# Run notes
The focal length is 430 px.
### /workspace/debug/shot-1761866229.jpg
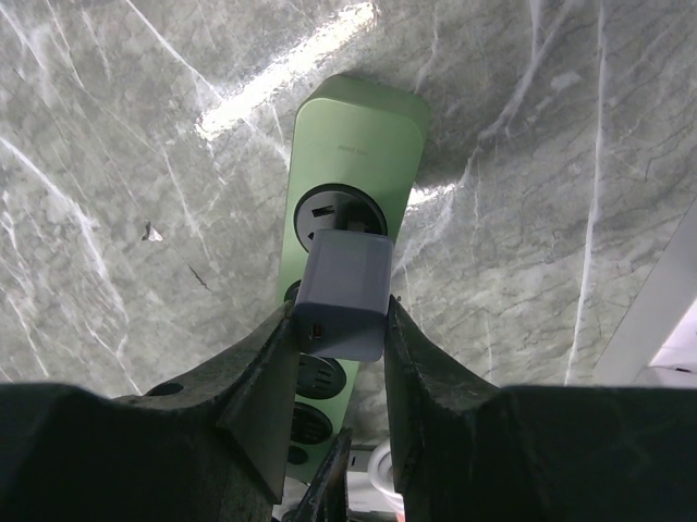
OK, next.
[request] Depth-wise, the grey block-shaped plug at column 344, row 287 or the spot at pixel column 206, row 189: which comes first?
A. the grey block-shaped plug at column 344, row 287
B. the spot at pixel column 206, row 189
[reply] A. the grey block-shaped plug at column 344, row 287
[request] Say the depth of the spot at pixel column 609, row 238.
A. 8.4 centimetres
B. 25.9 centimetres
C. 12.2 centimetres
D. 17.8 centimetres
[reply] D. 17.8 centimetres
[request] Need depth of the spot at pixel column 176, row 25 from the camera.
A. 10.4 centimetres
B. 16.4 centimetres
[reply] B. 16.4 centimetres
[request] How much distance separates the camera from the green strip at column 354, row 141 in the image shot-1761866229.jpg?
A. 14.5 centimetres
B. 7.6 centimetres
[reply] A. 14.5 centimetres
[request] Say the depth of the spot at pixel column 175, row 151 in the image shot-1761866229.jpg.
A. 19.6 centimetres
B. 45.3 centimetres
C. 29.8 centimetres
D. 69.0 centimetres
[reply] A. 19.6 centimetres
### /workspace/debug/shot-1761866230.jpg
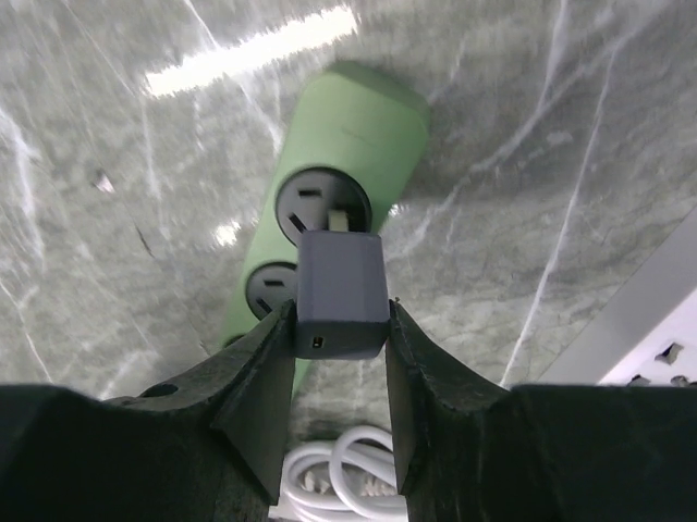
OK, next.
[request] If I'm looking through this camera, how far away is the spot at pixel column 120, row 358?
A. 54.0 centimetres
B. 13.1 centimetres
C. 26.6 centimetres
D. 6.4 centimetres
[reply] C. 26.6 centimetres
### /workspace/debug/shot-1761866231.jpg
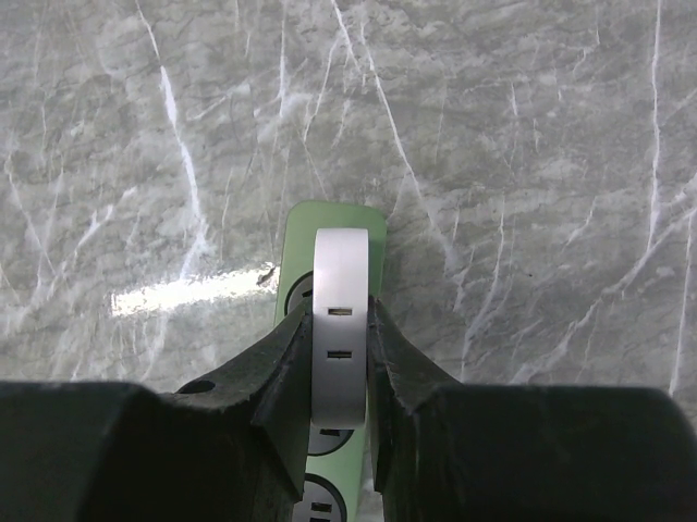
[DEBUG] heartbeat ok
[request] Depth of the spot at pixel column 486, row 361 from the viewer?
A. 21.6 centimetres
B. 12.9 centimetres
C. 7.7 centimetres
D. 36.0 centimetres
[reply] A. 21.6 centimetres
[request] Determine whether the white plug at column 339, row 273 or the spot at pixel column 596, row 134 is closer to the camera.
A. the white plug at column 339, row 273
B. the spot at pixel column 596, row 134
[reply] A. the white plug at column 339, row 273
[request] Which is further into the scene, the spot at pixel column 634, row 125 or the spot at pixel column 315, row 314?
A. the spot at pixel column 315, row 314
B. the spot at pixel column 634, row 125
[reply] B. the spot at pixel column 634, row 125
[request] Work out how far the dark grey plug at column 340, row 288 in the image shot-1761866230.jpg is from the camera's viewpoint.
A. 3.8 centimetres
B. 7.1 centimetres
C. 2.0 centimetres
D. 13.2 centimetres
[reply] D. 13.2 centimetres
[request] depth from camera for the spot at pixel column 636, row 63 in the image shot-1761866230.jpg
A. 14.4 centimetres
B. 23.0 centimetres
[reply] A. 14.4 centimetres
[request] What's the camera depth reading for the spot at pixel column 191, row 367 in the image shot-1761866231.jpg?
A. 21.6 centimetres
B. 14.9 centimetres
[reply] A. 21.6 centimetres
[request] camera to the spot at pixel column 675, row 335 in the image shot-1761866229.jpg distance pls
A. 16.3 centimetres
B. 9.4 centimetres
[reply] A. 16.3 centimetres
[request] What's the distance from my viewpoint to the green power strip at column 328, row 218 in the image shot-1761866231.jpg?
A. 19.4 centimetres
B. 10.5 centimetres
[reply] A. 19.4 centimetres
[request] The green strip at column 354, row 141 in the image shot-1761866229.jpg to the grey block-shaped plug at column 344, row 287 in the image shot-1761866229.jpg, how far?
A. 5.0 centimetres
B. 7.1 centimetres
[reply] A. 5.0 centimetres
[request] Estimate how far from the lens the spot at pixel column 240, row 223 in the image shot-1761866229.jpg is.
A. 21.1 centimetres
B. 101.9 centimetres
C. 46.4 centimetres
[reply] A. 21.1 centimetres
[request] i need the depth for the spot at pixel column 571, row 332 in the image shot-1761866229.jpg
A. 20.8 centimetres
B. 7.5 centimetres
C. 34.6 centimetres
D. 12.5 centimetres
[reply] A. 20.8 centimetres
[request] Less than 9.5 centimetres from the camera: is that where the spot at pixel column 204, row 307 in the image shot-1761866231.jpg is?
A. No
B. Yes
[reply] A. No
